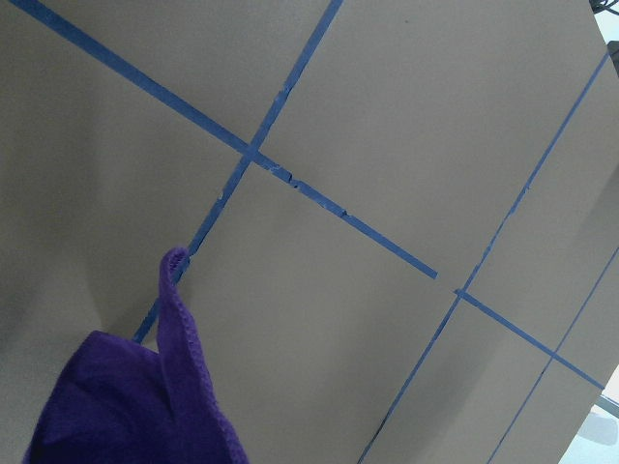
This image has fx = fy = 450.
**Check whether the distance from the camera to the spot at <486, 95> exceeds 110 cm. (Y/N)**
N

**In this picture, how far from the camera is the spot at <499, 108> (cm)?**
54.7 cm

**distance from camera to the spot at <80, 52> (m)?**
0.294 m

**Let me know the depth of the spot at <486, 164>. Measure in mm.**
570 mm

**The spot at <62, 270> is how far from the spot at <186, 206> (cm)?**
10.3 cm

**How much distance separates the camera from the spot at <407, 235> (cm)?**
53.4 cm

